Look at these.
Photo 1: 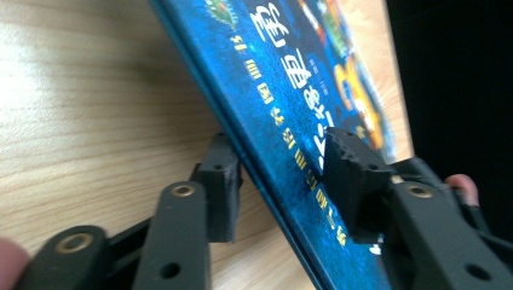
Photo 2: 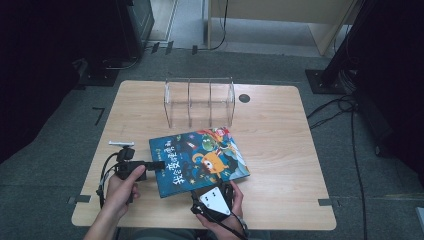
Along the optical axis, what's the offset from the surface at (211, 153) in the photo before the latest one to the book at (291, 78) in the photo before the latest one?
0.053 m
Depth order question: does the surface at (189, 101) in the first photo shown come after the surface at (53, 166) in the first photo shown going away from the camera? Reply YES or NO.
YES
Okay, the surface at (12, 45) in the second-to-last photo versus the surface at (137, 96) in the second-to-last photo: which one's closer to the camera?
The surface at (12, 45) in the second-to-last photo
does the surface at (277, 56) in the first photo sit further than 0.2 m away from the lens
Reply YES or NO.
NO
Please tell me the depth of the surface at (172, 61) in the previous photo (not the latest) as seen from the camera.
0.138 m
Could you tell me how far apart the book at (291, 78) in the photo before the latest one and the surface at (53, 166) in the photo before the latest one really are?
0.108 m
